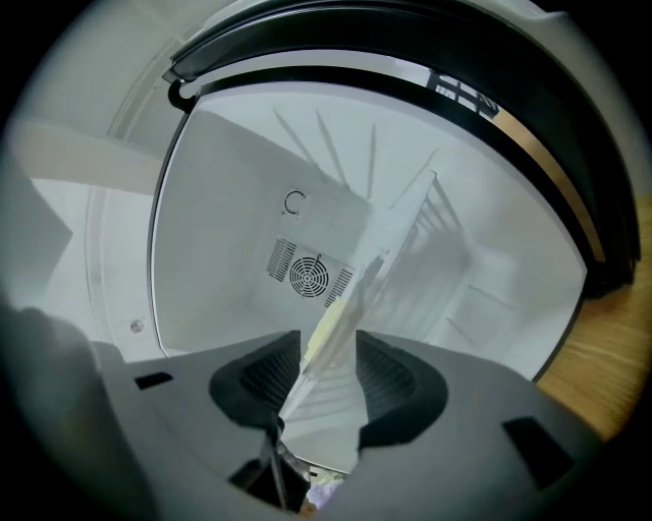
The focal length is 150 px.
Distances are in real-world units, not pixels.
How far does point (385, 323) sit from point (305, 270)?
18.9cm

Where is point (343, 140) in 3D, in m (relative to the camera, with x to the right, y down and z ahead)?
(0.014, -0.095, 0.106)

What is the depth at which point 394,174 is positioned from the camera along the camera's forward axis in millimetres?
123

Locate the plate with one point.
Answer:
(341, 335)

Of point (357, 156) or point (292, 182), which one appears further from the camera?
point (292, 182)

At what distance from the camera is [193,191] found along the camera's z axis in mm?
143

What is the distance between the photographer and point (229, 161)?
6.45 inches

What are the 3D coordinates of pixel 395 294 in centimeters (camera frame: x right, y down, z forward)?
(12.8, 6.6, 26.6)

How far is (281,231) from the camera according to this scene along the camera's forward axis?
30.3 cm

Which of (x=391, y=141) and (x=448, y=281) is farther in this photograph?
(x=448, y=281)

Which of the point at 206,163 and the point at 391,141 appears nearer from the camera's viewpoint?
the point at 391,141

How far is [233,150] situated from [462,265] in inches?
15.64

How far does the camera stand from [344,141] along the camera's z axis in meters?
0.11

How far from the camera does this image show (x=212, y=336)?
24.1cm

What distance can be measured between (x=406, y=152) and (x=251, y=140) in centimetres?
18.5

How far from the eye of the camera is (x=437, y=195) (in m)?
0.12

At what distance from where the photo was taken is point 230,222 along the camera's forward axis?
21.9 cm

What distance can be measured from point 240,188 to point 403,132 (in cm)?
22.4
